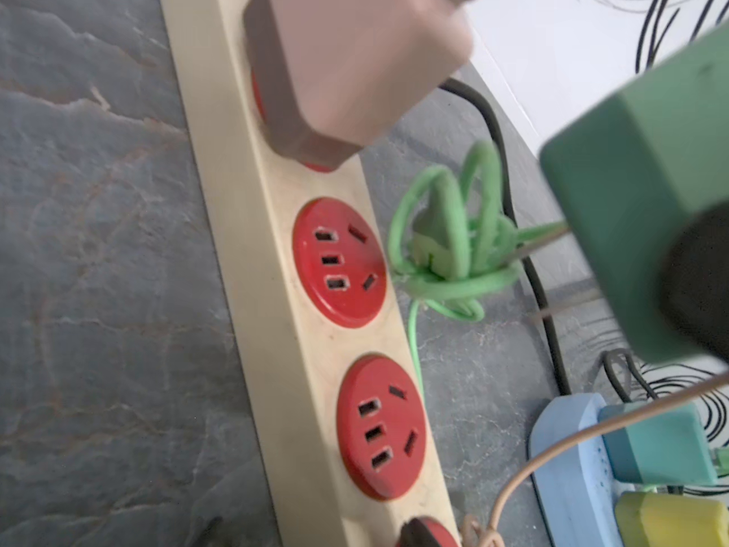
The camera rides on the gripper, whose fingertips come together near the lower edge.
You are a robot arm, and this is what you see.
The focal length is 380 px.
From the fingertips, how would one move along the gripper's axes to arrive at the green plug at 692,148?
=> right: 5.3 cm / up: 8.4 cm / back: 0.5 cm
how far do my fingers have to go to hit the strip at 304,337, each way
=> left: 0.3 cm / up: 4.1 cm / forward: 2.1 cm
